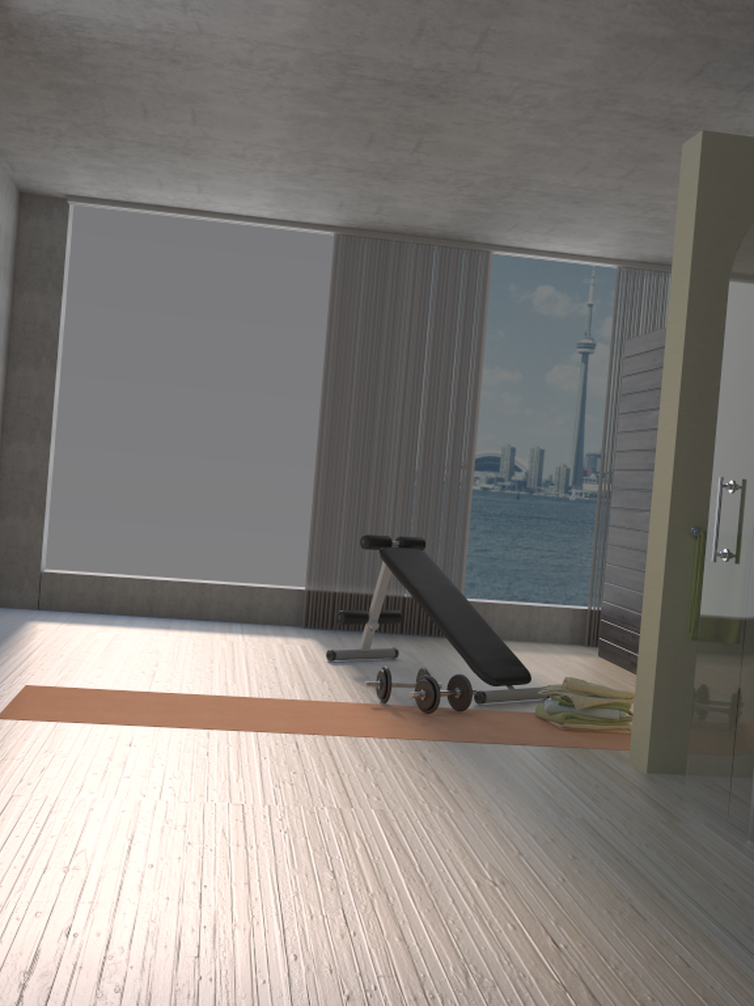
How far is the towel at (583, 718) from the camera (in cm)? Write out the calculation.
Endpoints: (535, 710), (630, 724)
Physical size: about 44.9 cm
Size in the image = sqrt((630 - 535)^2 + (724 - 710)^2) = 96 px
Focal length: about 1160 px
Distance = focal length * physical size / size in the image = 1160 * 44.9 / 96 = 542.5 cm
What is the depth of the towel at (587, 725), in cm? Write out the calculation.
Endpoints: (553, 723), (631, 727)
Physical size: about 36.2 cm
Size in the image = sqrt((631 - 553)^2 + (727 - 723)^2) = 78 px
Distance = focal length * physical size / size in the image = 1160 * 36.2 / 78 = 538.4 cm
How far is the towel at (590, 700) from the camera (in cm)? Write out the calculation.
Endpoints: (549, 694), (632, 704)
Physical size: about 39.5 cm
Size in the image = sqrt((632 - 549)^2 + (704 - 694)^2) = 84 px
Distance = focal length * physical size / size in the image = 1160 * 39.5 / 84 = 545.5 cm
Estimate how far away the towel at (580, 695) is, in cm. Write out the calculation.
Endpoints: (546, 685), (629, 707)
Physical size: about 40.4 cm
Size in the image = sqrt((629 - 546)^2 + (707 - 685)^2) = 86 px
Distance = focal length * physical size / size in the image = 1160 * 40.4 / 86 = 544.9 cm
